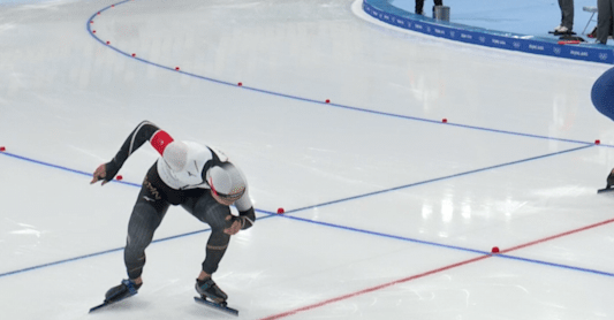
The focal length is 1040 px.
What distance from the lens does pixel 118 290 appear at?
4.59 metres

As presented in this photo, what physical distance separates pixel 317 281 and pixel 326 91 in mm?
5045

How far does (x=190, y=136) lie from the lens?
7.98m

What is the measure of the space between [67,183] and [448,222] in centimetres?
251

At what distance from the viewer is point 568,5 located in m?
12.2

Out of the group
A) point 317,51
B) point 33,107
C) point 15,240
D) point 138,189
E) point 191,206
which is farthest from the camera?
point 317,51

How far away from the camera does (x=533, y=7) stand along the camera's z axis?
16.1 meters

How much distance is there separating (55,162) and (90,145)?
54 centimetres

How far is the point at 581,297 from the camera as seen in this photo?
15.0 feet

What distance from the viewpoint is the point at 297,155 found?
24.0 ft

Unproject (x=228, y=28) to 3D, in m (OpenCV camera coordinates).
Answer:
(-1.10, -1.85, 14.64)

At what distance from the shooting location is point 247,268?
5099 millimetres

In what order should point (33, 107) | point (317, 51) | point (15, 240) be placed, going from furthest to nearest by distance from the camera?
1. point (317, 51)
2. point (33, 107)
3. point (15, 240)

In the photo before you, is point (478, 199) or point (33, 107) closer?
point (478, 199)

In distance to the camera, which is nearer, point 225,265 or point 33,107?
point 225,265

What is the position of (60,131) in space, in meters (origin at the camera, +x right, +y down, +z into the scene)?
(-1.91, -0.22, 8.20)

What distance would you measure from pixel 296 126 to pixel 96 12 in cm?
925

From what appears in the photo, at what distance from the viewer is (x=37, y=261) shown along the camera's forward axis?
5222 millimetres

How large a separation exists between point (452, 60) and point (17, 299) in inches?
304

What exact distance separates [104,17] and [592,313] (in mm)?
12685

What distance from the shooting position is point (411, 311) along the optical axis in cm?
447

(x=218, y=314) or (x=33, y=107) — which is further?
(x=33, y=107)

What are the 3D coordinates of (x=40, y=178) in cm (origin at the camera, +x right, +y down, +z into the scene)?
(-171, 12, 681)
